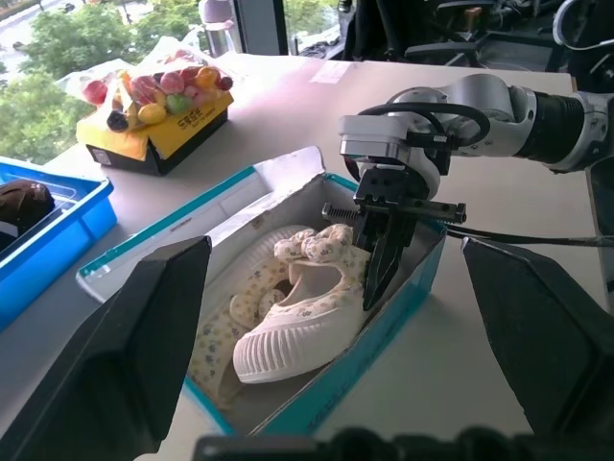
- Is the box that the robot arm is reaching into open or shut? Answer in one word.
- Open
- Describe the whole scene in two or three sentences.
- A white and black robot arm reaches from the right into a teal-edged box holding pale shoes on a light table. Behind it are a clear bag of colourful fruit-like items on a yellow and black box, and a blue bin sits at the left. Windows at the back look out on green trees, and dark gripper fingers frame the view in front.
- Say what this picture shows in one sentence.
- A robot arm's gripper is reaching into a box with pale, patterned shoes in it on a table.
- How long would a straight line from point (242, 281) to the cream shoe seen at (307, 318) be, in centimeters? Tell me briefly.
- Estimated: 7.9 centimeters.
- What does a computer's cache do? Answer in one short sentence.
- It keeps often-used data close at hand so it can be fetched faster.
